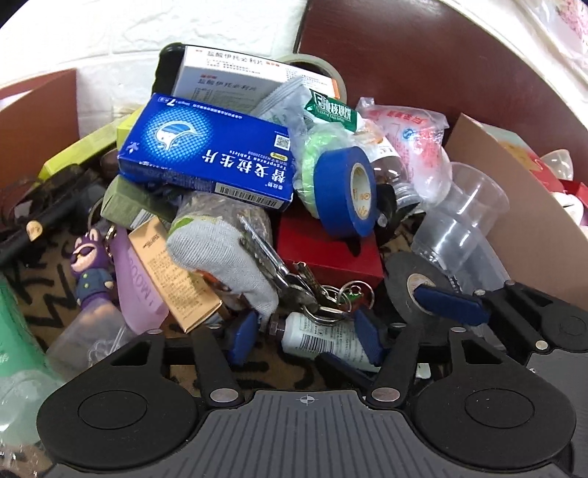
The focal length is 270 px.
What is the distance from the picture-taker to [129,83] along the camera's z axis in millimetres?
225

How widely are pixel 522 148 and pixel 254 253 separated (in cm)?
33.1

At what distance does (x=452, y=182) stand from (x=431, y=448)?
0.682ft

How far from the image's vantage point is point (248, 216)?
15.3 centimetres

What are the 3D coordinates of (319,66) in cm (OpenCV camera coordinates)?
(1.3, -16.2, 20.4)

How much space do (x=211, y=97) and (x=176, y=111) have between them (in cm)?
2.4

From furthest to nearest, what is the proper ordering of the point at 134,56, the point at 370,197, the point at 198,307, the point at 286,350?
the point at 134,56 > the point at 370,197 > the point at 286,350 > the point at 198,307

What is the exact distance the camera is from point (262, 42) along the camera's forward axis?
22.3cm

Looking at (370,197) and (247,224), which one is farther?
(370,197)

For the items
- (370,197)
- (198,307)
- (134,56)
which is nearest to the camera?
(198,307)

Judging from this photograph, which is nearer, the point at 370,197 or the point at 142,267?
the point at 142,267

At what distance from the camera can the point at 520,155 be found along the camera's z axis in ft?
0.738

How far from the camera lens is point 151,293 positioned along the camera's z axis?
0.426 feet

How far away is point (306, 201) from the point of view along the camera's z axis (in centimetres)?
15.8

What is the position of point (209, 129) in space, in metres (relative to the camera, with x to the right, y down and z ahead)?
(-0.057, -0.073, 0.147)

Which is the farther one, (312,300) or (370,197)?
(370,197)

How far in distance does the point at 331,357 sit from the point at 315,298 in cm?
3.5

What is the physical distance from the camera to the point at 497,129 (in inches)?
10.27

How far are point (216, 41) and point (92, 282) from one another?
0.256m

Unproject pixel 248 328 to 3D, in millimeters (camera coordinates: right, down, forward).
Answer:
(-24, 33, 111)

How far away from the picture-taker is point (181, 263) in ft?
0.354

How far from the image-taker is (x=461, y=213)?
7.40 inches

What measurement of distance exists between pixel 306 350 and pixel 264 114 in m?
0.148
